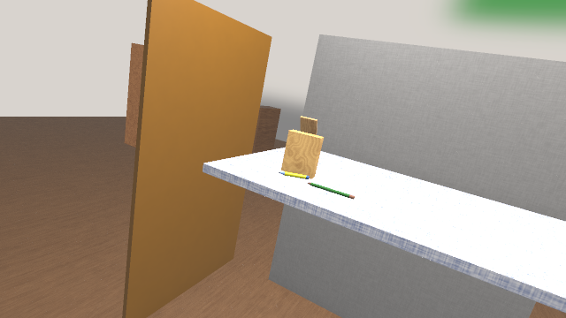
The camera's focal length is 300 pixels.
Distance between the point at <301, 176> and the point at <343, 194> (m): 0.154
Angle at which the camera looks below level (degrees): 14
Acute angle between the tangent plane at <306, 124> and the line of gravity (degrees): 37
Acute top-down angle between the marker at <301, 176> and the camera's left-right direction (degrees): 2
